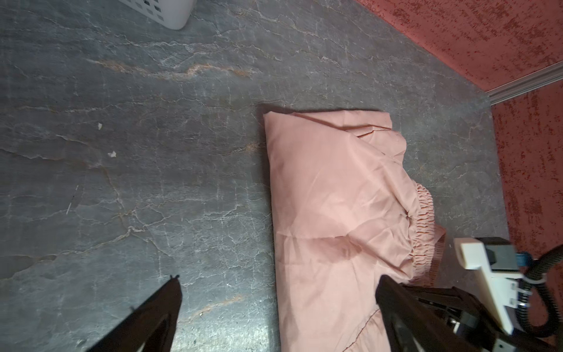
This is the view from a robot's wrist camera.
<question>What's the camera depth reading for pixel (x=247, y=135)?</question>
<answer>26.2 centimeters</answer>
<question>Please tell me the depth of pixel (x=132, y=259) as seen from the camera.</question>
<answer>19.2 centimeters</answer>
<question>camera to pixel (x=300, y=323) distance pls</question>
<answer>20.9 centimeters</answer>
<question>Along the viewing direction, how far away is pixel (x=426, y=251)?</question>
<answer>30.3 centimeters</answer>
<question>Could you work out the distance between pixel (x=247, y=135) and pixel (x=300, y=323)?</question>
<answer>21.2 centimeters</answer>
